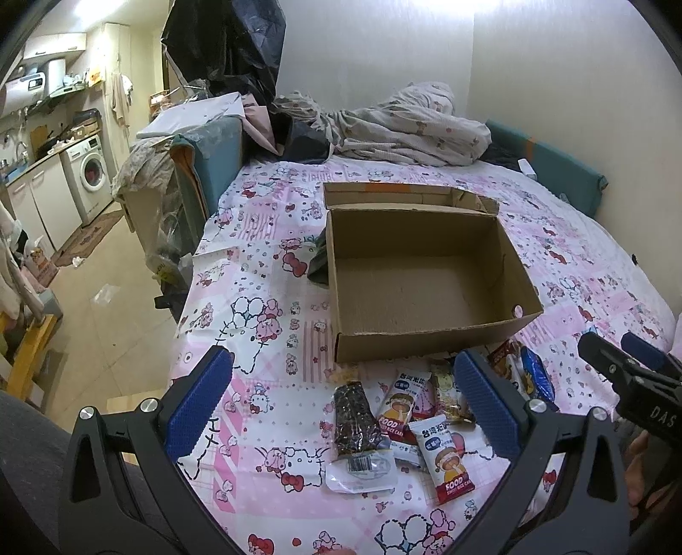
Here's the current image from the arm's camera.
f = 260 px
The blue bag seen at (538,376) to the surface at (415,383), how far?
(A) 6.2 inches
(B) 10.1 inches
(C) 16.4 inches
(A) 6.2 inches

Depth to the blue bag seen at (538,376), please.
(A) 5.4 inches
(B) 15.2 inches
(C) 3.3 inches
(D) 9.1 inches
(D) 9.1 inches

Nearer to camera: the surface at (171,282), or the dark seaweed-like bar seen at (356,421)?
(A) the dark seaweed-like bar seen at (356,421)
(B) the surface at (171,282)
(A) the dark seaweed-like bar seen at (356,421)

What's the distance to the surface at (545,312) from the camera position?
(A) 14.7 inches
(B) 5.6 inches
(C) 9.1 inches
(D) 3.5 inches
(A) 14.7 inches

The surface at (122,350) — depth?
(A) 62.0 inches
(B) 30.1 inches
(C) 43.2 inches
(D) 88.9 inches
(B) 30.1 inches

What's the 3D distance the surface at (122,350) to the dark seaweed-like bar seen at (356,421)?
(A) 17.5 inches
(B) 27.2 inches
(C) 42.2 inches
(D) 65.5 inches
(C) 42.2 inches

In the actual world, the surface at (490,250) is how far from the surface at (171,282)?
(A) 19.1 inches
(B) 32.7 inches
(B) 32.7 inches

